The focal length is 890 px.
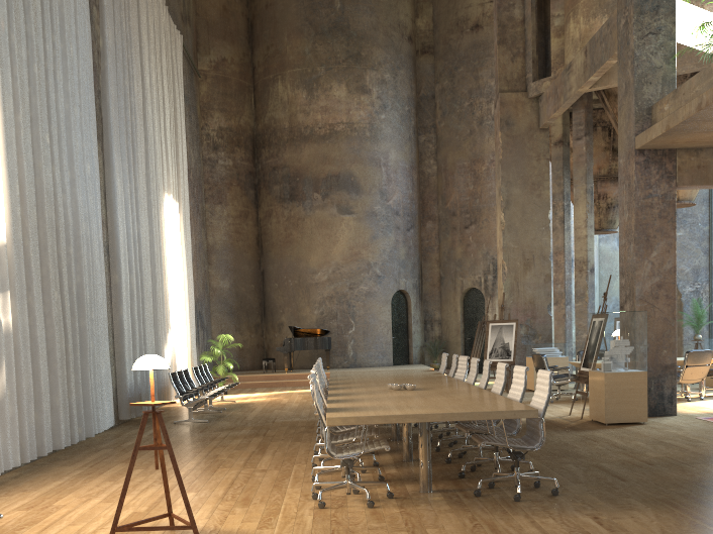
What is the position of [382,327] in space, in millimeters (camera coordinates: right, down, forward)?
(764, 1798, 26428)

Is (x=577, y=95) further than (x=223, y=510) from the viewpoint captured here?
Yes

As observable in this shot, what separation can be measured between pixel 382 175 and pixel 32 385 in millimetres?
17915

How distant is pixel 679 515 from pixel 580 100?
47.4 ft

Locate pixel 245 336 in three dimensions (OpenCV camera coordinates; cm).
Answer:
(-335, 211, 2701)

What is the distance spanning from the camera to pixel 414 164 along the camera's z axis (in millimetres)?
27993

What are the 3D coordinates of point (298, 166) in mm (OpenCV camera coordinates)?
(-1682, -2875, 26731)

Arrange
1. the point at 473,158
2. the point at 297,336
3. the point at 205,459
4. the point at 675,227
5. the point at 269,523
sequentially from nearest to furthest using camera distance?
the point at 269,523
the point at 205,459
the point at 675,227
the point at 297,336
the point at 473,158

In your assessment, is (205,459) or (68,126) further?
(68,126)

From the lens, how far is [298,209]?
2668 cm

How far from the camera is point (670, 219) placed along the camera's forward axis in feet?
42.6

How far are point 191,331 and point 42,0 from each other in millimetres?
10768

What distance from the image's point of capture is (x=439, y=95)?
1118 inches

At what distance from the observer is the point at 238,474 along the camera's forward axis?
8.72m

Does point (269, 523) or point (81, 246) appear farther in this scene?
point (81, 246)

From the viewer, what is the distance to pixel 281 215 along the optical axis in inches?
1064

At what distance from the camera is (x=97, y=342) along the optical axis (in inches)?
506

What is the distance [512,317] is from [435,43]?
39.0 ft

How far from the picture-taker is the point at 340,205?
26.4 m

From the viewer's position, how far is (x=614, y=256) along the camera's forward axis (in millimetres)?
28495

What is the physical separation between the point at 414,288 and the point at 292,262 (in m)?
3.84

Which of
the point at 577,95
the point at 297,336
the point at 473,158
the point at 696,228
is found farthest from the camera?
the point at 473,158

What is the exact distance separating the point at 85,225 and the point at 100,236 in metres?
0.78
